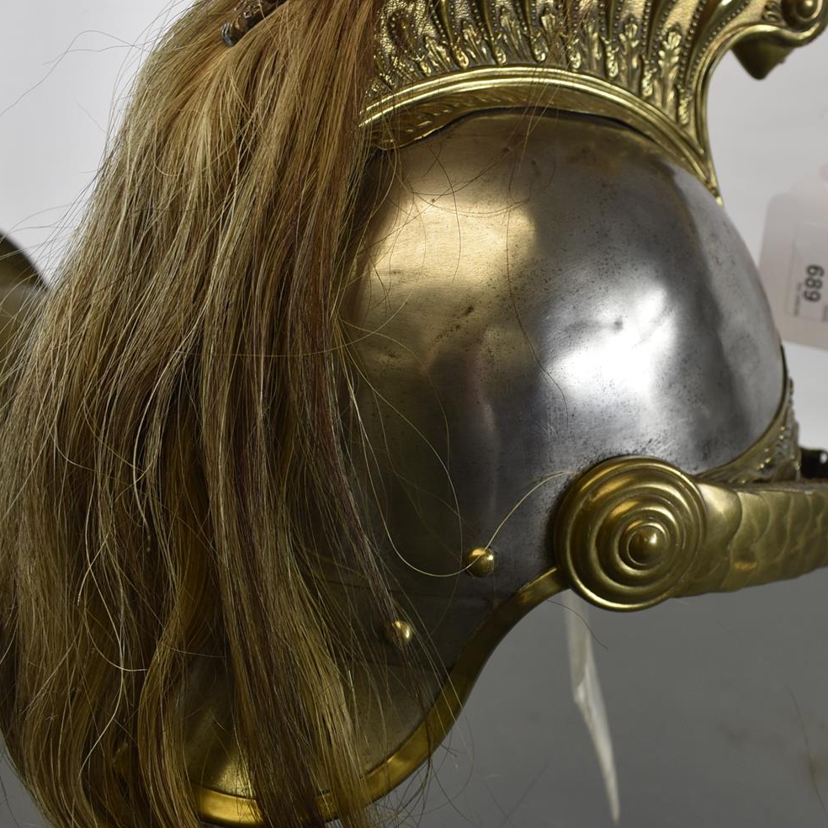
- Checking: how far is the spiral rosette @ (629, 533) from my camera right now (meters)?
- 0.501 m
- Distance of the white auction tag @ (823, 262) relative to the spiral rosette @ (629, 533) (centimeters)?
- 23.1 cm
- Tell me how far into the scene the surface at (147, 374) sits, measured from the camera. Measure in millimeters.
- 488 mm
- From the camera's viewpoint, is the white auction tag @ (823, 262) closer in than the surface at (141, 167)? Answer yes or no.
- no
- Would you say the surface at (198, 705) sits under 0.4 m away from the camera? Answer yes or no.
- no
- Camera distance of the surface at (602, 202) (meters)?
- 0.525 m
